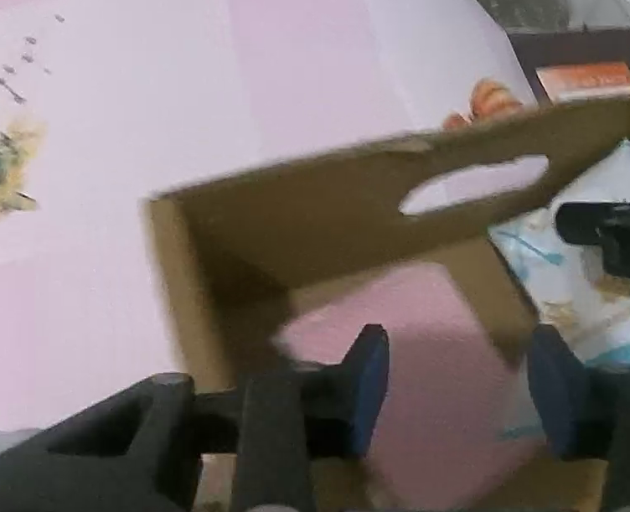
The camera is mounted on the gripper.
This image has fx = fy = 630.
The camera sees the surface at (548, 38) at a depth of forty-seven centimetres.
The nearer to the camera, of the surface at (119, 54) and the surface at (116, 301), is the surface at (116, 301).
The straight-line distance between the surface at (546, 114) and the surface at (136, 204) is twenty-two centimetres.
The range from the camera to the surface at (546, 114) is twenty-four centimetres.
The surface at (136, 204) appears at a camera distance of thirty-three centimetres.
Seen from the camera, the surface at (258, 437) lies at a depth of eight centimetres.
